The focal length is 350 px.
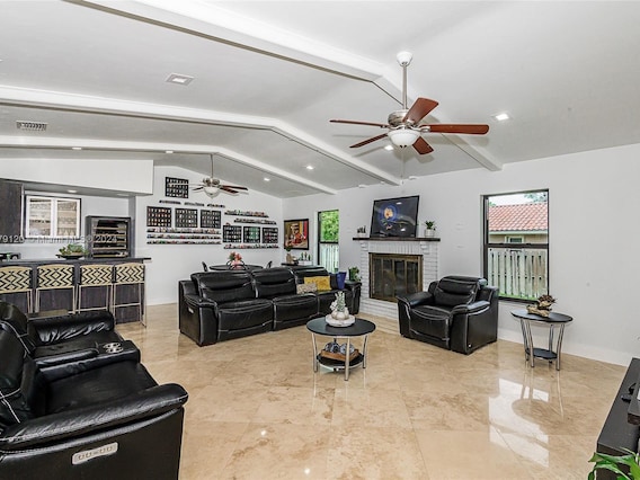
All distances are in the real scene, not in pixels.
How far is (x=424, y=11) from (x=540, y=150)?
3.12m

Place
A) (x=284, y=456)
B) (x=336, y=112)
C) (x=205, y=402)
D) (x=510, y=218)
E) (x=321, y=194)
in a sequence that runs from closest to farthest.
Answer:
(x=284, y=456)
(x=205, y=402)
(x=336, y=112)
(x=510, y=218)
(x=321, y=194)

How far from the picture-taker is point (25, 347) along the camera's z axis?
8.59 feet

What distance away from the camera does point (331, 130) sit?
16.5 ft

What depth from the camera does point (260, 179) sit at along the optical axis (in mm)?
8501

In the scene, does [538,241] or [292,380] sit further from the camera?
[538,241]

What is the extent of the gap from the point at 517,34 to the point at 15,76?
14.1 feet

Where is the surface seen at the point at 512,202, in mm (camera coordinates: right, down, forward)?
(2977, -583, 5272)

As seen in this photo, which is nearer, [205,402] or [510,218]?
[205,402]

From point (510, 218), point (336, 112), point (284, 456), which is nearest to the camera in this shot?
point (284, 456)

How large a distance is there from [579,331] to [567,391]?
57.1 inches

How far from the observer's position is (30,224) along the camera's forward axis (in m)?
6.85

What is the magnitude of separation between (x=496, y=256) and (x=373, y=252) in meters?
2.46

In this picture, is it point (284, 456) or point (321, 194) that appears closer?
point (284, 456)

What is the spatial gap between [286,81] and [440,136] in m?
2.30

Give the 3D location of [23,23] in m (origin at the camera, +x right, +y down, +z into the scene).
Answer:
(-2.05, -1.50, 2.50)

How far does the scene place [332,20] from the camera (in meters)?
2.57

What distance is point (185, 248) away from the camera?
27.9 feet

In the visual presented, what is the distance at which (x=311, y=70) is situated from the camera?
3.44m

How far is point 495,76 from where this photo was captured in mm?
3116

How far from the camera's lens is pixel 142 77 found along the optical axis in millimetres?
3407

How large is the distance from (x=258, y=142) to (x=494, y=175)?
12.9ft

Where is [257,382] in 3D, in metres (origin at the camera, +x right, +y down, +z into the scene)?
(-0.65, 1.49, 3.66)
